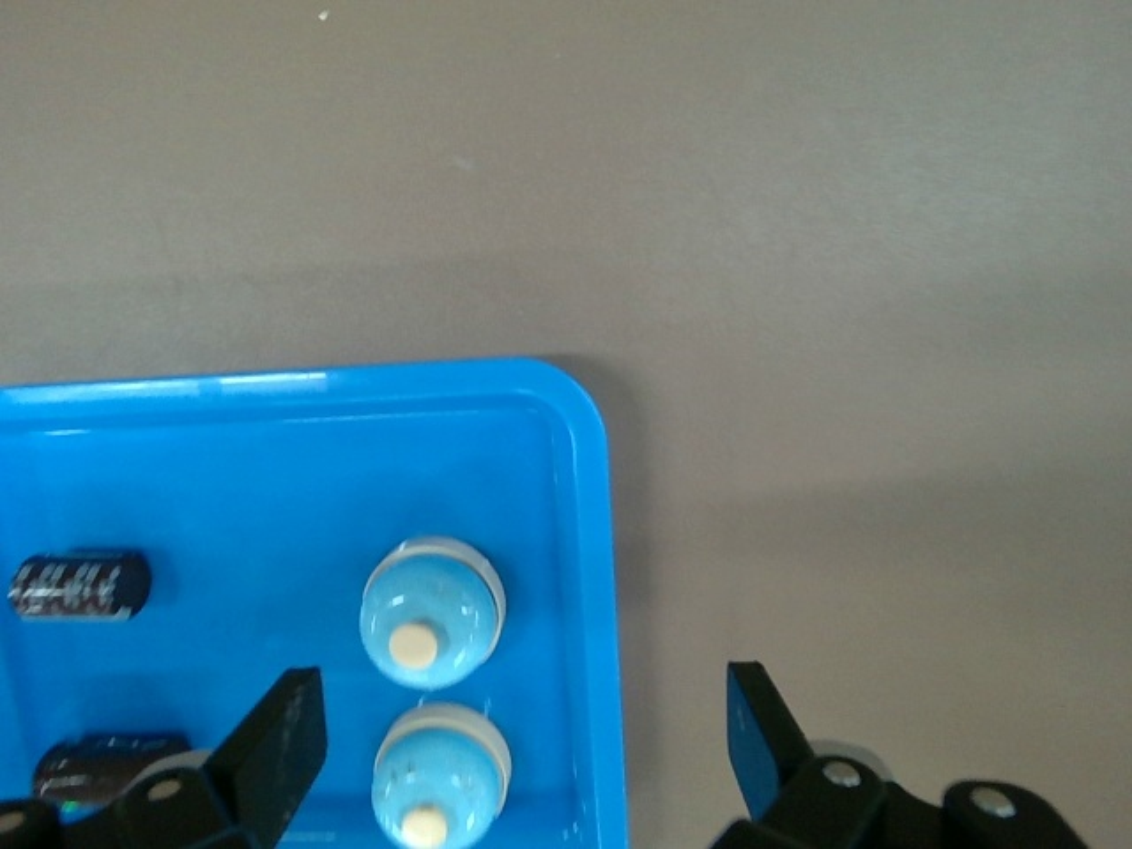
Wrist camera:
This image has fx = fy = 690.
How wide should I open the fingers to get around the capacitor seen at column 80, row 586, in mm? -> 31 mm.
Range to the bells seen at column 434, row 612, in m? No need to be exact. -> 0.28 m.
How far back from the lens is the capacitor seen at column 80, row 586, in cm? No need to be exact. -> 30 cm.
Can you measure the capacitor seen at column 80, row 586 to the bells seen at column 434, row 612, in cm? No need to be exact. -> 16 cm.
